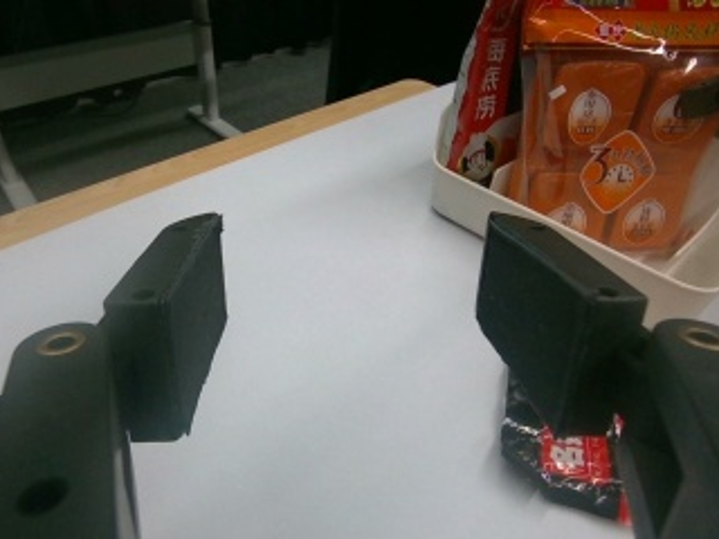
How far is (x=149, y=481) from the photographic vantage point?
241mm

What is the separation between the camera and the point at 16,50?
1.63m

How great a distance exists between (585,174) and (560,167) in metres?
0.02

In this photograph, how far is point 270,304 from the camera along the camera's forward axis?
34.4 cm

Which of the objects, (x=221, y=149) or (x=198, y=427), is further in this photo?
(x=221, y=149)

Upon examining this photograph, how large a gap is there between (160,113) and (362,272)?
194.8 centimetres

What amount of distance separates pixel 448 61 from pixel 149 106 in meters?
1.33

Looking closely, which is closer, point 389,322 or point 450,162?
point 389,322

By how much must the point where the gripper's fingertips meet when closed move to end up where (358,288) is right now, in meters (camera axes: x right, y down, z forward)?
(0.002, 0.019, 0.257)

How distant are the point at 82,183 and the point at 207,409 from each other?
5.251ft

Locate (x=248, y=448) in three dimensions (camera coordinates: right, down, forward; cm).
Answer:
(-6.1, 9.7, 26.1)

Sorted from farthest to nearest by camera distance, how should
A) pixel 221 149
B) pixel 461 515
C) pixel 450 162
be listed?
pixel 221 149, pixel 450 162, pixel 461 515

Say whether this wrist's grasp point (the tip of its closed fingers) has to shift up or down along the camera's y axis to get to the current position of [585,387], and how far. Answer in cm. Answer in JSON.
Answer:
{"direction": "down", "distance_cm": 2.3}

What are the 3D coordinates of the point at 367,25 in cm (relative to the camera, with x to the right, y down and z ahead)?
(2.1, -74.7, 149.5)

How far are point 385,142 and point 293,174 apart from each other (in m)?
0.12

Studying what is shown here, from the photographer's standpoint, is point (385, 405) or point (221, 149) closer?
point (385, 405)

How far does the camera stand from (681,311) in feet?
1.09

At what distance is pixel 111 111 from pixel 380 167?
6.254 feet

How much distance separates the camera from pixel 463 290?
37.3cm

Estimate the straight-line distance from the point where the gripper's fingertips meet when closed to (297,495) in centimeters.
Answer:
18.5

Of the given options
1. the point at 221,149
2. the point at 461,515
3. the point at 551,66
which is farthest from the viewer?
the point at 221,149

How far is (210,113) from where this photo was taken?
73.21 inches

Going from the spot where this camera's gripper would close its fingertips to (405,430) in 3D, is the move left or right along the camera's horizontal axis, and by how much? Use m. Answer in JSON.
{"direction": "right", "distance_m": 0.029}

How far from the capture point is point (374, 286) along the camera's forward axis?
1.206ft

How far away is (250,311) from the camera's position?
337 millimetres

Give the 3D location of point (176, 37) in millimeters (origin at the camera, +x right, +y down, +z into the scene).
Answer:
(-651, -825, 1678)

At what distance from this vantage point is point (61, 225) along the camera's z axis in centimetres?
39.8
